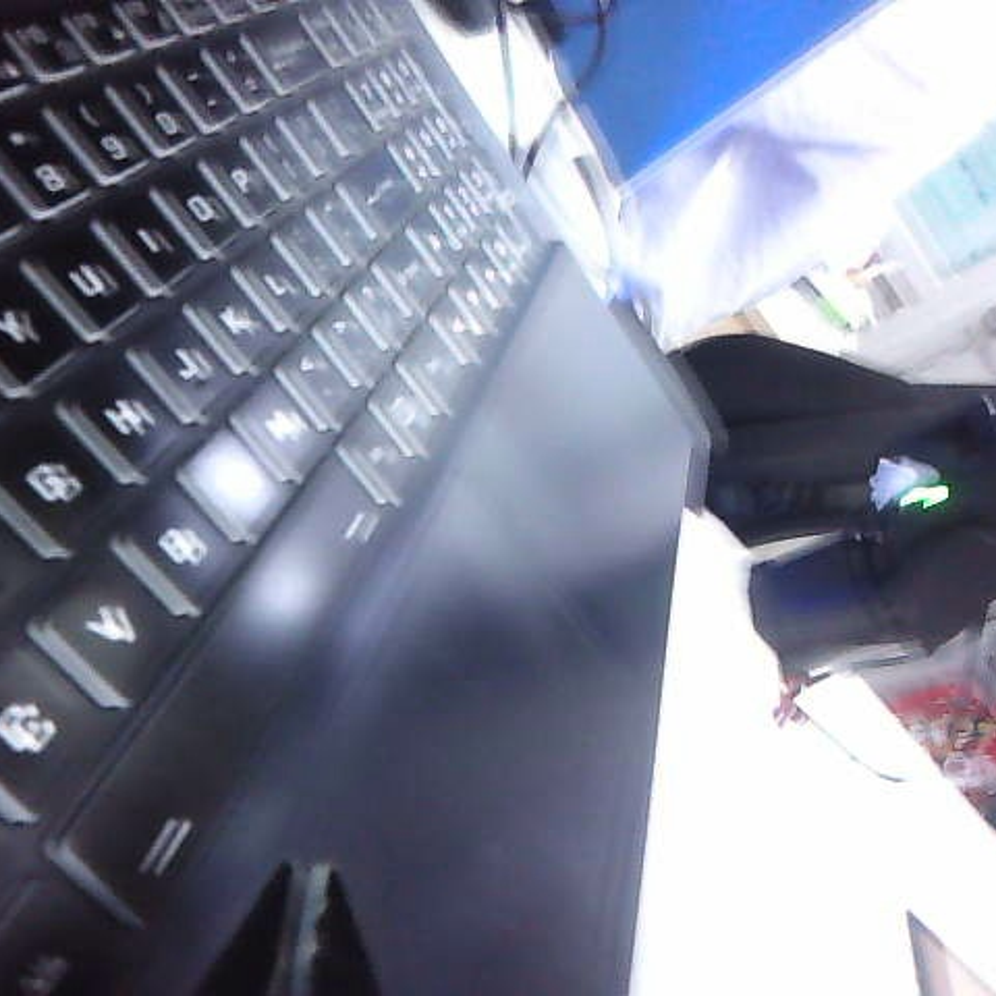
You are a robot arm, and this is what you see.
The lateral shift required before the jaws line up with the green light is 0.247m to the right.
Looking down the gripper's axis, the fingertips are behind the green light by 0.313m.
